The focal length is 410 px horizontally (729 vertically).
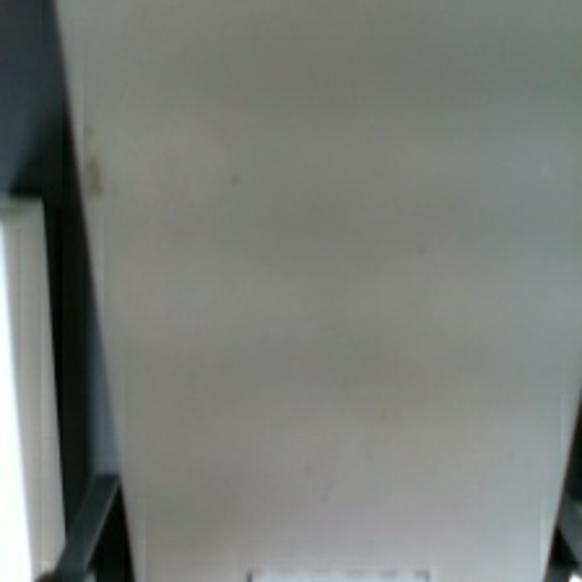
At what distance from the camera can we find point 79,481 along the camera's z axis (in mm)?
247

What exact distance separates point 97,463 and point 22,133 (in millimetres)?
111

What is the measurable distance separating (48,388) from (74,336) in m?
0.024

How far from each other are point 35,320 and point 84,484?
6.2 centimetres

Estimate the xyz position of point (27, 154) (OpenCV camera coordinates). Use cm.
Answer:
(-13.9, -3.8, 21.3)

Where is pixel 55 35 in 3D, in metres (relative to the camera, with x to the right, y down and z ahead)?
(-0.118, -0.070, 0.202)

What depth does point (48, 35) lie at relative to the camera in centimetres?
20.3

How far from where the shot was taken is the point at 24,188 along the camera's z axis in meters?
0.217

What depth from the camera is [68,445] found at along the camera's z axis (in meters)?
0.243

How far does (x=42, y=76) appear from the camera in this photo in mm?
206

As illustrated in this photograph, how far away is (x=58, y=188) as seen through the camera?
0.216 m

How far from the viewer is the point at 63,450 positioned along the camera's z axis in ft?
0.799

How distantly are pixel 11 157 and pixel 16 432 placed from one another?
8.6 centimetres

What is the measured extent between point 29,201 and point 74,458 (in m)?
0.087

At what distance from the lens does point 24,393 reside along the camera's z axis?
22.9 centimetres

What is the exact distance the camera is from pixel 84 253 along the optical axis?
223 mm

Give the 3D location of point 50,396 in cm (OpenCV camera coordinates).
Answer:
(-14.0, 3.5, 23.6)
